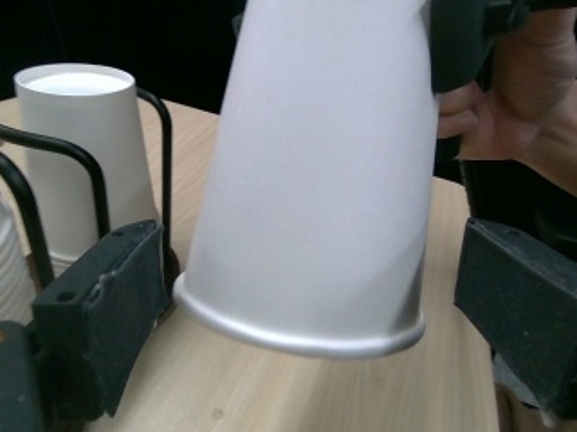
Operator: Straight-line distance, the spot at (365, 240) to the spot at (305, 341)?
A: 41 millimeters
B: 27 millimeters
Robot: B
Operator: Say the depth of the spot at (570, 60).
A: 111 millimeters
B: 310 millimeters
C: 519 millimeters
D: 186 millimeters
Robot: D
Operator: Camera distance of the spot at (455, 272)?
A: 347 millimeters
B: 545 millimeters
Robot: A
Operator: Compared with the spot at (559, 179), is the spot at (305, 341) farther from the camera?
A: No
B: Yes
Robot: A
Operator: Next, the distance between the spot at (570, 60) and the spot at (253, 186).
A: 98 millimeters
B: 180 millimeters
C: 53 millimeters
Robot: B
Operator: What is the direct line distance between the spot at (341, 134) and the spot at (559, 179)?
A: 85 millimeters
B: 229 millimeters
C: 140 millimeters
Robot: B
